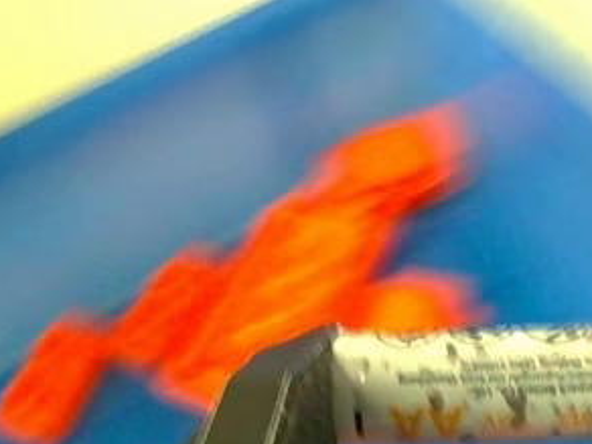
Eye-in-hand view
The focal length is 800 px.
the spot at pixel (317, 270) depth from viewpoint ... 20.4 centimetres
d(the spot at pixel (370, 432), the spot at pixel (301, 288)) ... 11.0 centimetres
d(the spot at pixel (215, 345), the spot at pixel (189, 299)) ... 1.8 centimetres
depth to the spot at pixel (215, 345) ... 19.8 centimetres
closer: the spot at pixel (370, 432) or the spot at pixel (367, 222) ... The spot at pixel (370, 432)
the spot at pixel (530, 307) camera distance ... 18.6 centimetres
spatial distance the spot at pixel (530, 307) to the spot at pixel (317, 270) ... 5.4 centimetres
